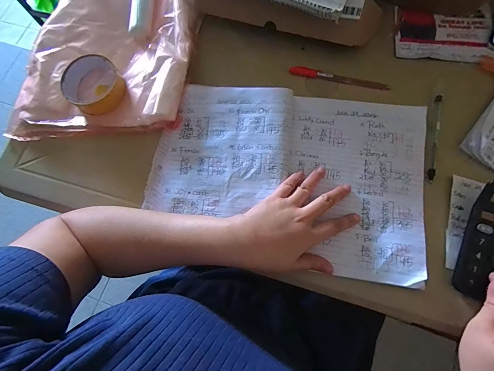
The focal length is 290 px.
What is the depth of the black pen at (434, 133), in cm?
40.7
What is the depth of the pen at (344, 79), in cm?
44.3
